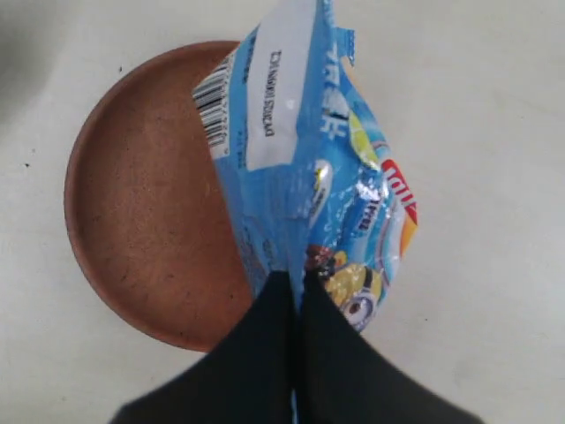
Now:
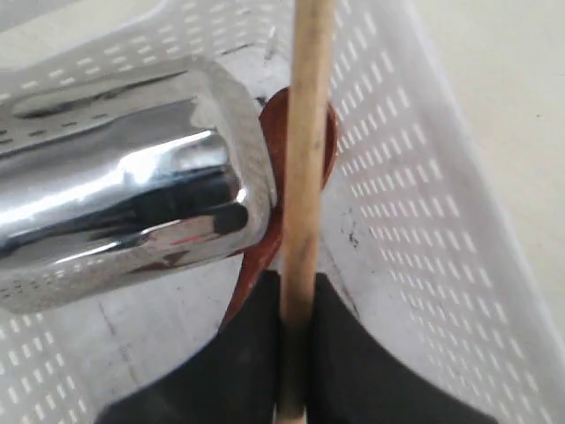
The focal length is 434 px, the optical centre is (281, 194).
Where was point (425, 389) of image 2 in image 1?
on the gripper
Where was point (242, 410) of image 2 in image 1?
on the gripper
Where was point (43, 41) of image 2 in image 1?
out of view
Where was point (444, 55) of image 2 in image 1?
out of view
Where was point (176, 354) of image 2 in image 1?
out of view
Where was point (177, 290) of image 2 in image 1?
out of view
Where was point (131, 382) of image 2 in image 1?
out of view
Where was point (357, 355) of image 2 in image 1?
on the gripper
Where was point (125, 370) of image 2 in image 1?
out of view
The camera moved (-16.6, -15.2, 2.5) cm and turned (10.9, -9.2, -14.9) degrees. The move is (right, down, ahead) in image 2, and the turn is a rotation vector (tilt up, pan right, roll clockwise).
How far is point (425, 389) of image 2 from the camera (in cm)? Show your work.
In image 1: it moves with the camera, so can't triangulate
Depth ≈ 6.5 cm
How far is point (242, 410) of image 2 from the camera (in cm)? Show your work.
In image 1: it moves with the camera, so can't triangulate
Depth ≈ 5.7 cm
